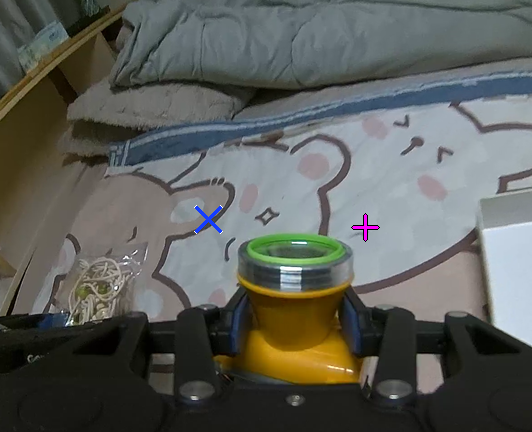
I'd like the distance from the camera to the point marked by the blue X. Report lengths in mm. 515 mm, roughly.
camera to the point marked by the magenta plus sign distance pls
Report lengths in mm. Looks like 385 mm.
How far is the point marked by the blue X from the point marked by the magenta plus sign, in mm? About 243 mm.
